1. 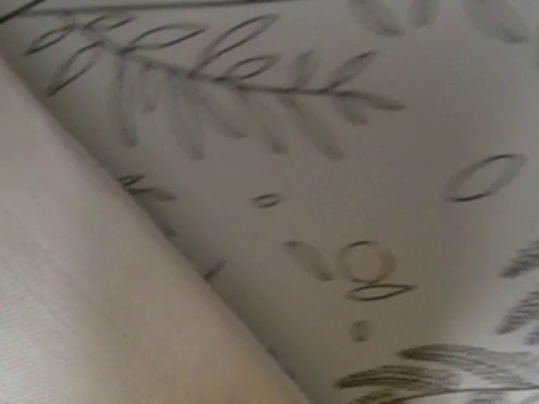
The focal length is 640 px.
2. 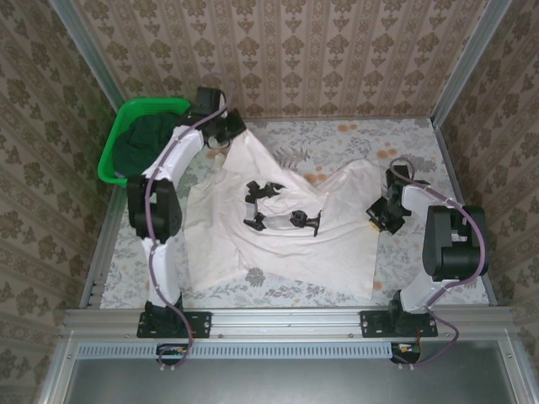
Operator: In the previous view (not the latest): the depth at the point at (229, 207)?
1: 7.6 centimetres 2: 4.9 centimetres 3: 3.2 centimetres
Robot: 1
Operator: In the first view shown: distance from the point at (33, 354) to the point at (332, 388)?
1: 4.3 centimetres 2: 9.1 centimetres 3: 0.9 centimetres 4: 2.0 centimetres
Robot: 1
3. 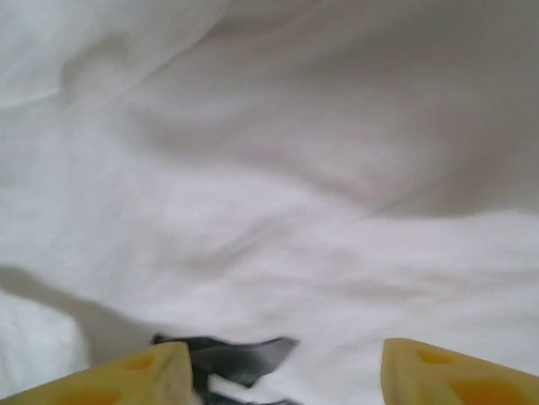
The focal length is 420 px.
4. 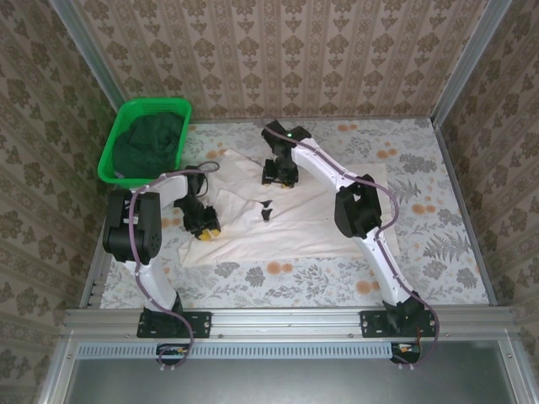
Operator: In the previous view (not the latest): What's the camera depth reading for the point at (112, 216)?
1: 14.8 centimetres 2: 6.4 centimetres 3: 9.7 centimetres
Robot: 1
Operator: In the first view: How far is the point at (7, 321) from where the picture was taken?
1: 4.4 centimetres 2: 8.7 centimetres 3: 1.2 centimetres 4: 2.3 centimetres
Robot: 2
